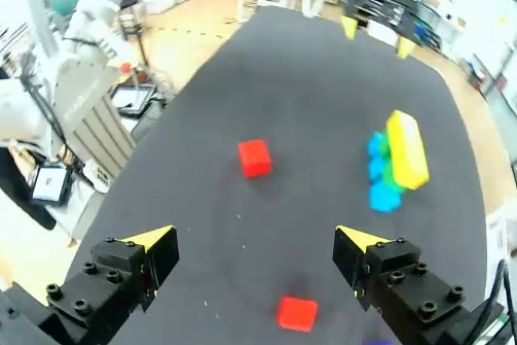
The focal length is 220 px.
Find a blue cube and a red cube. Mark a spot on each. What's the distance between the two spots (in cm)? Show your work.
Blue cube: pixel (383, 199), depth ~ 24.5 cm
Red cube: pixel (253, 152), depth ~ 25.3 cm
Gap in the image plane ~ 17.7 cm
Depth gap = 25.3 - 24.5 = 0.8 cm
Total distance = sqrt(gap in the image plane**2 + depth gap**2) = sqrt(17.7**2 + 0.8**2) = 17.7 cm
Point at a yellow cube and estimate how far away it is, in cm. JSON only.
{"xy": [406, 145], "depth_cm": 21.4}
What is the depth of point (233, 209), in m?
0.244
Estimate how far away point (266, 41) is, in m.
0.454
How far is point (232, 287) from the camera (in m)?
0.195
